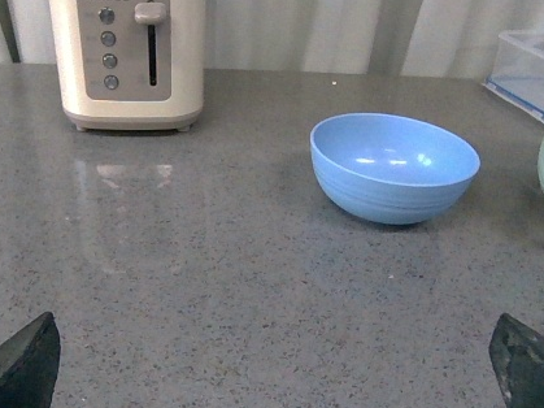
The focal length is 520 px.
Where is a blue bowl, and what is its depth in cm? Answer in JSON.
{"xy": [391, 169], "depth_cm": 47.6}
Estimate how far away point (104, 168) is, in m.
0.489
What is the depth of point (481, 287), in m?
0.363
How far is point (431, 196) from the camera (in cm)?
37.6
